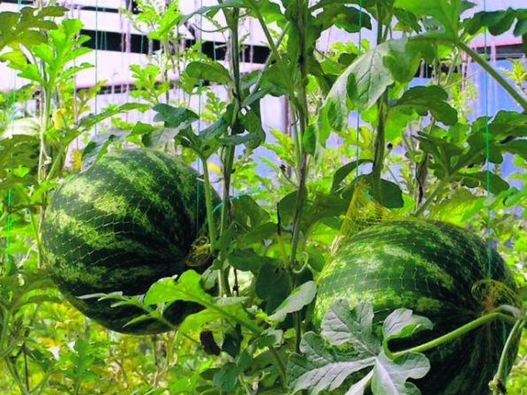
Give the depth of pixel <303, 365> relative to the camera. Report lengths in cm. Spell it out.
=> one hundred forty-six centimetres
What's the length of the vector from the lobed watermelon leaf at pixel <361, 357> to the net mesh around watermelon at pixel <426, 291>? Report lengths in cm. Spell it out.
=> twelve centimetres
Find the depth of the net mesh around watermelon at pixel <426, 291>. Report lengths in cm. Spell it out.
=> one hundred forty-nine centimetres
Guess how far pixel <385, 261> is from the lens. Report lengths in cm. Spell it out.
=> one hundred fifty-one centimetres
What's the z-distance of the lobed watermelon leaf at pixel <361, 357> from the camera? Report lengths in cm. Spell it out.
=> one hundred forty-six centimetres
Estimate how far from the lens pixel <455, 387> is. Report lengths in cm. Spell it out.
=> one hundred fifty centimetres
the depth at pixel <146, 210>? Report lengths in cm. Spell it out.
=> one hundred seventy-nine centimetres
